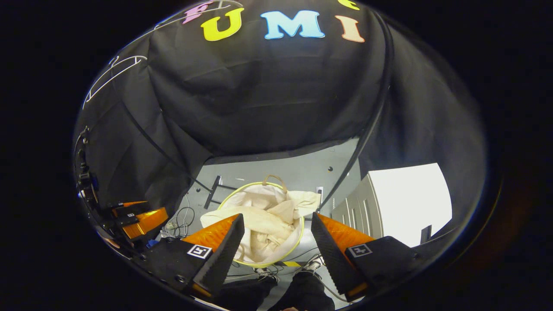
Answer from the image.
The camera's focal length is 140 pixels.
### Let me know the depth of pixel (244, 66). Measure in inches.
about 24.0in

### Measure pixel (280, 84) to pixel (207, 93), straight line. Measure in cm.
about 47.4cm

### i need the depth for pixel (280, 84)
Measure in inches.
about 28.8in

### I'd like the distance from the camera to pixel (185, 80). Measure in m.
about 0.601m

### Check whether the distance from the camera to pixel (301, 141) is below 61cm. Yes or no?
no

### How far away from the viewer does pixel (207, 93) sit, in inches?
about 28.4in

